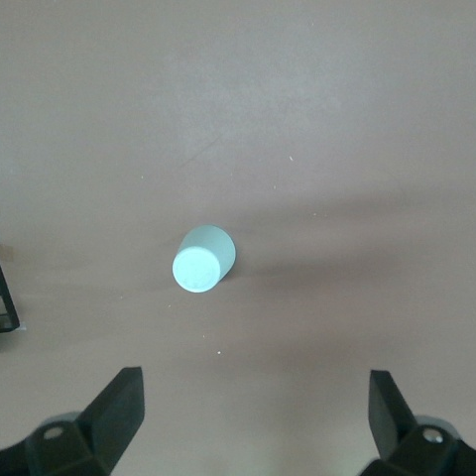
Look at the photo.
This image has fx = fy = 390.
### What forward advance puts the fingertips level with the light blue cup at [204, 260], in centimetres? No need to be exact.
28 centimeters.

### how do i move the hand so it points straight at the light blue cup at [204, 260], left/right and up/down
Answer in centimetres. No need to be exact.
Left by 8 centimeters / up by 0 centimeters.

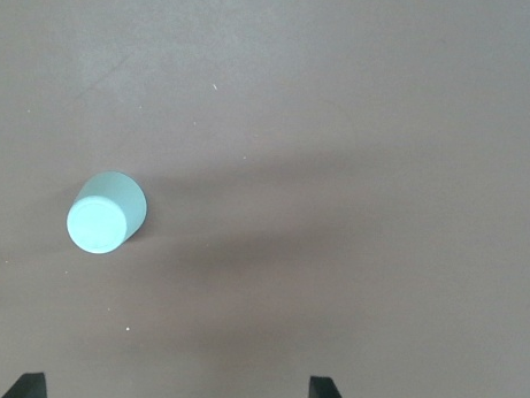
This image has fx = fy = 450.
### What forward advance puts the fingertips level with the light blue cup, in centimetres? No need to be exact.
26 centimeters.

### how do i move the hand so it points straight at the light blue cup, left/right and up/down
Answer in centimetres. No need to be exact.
Left by 8 centimeters / up by 4 centimeters.

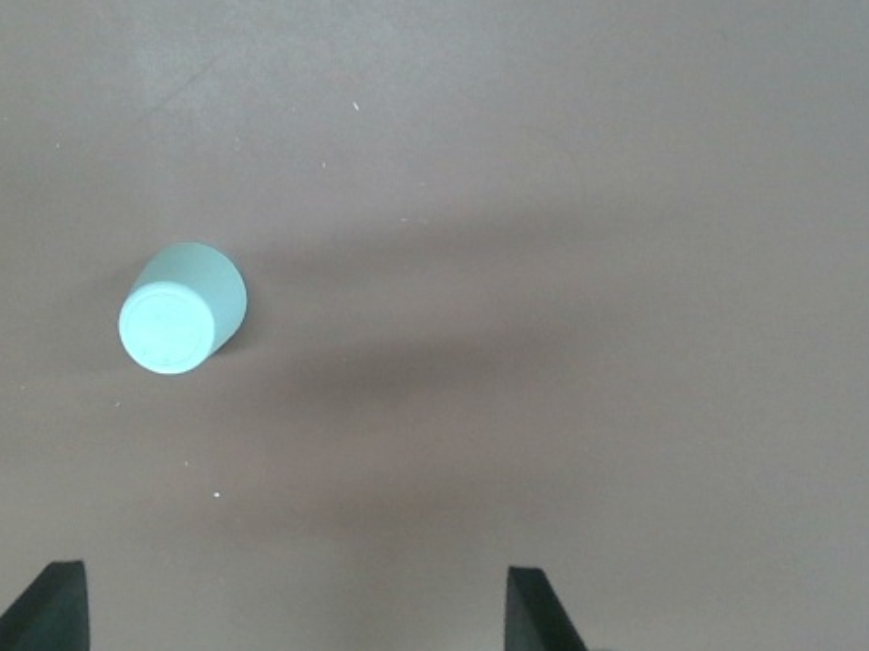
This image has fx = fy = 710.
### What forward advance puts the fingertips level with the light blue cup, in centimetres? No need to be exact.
25 centimeters.

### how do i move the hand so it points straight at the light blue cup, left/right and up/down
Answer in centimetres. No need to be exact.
Left by 8 centimeters / up by 4 centimeters.

